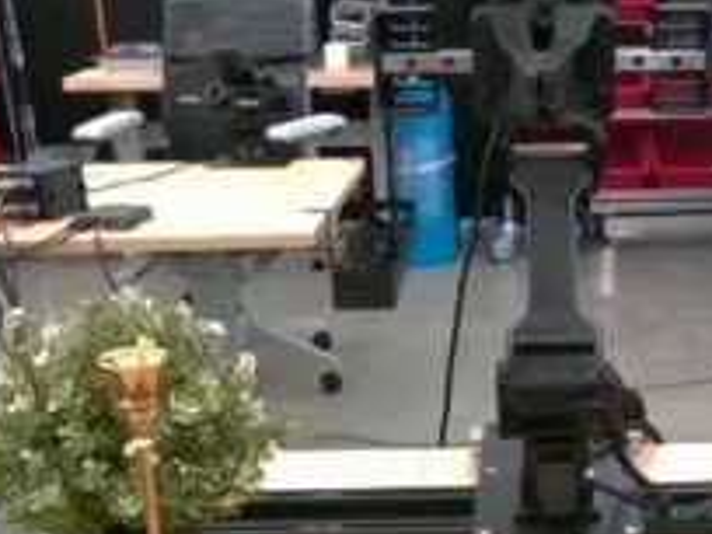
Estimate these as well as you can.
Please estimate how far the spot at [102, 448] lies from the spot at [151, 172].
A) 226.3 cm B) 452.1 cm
A) 226.3 cm
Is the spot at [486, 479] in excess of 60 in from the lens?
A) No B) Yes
A) No
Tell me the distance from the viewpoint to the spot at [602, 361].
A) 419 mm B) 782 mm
B) 782 mm
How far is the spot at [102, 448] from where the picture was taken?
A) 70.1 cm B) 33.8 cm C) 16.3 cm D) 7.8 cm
A) 70.1 cm
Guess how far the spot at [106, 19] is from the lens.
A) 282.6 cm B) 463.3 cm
B) 463.3 cm
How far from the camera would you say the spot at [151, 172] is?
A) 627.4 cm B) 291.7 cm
B) 291.7 cm
